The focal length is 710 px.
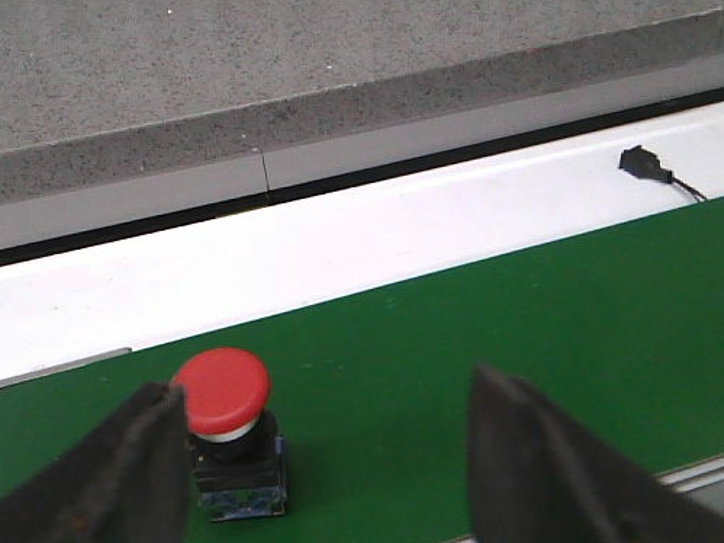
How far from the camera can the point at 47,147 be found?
479 mm

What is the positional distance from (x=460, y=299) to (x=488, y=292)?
16 millimetres

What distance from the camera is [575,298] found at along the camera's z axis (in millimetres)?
386

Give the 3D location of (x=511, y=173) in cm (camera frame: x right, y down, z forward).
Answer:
(12.1, -7.9, 58.4)

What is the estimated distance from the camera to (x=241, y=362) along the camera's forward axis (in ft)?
0.854

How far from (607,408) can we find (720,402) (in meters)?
0.049

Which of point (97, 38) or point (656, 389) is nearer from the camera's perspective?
point (656, 389)

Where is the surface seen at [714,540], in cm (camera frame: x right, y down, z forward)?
(3.3, 2.6, 7.0)

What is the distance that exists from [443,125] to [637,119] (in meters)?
0.187

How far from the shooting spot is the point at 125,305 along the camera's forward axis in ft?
1.629

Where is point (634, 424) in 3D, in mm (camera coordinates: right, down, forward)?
(121, 68, 328)

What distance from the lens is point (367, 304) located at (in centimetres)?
39.2

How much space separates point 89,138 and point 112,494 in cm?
45.2

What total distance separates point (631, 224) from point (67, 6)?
53.0cm

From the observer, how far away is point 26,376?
36.6 cm

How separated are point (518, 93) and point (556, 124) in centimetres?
6.8

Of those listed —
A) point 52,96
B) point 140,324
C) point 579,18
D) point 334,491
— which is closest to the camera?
point 334,491

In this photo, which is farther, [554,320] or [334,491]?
[554,320]

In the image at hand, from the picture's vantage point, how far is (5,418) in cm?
34.8

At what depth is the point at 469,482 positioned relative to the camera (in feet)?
0.355

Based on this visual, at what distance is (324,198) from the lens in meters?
0.574

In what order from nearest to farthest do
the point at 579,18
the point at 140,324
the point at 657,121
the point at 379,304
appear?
1. the point at 379,304
2. the point at 140,324
3. the point at 579,18
4. the point at 657,121

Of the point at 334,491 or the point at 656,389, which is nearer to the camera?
the point at 334,491
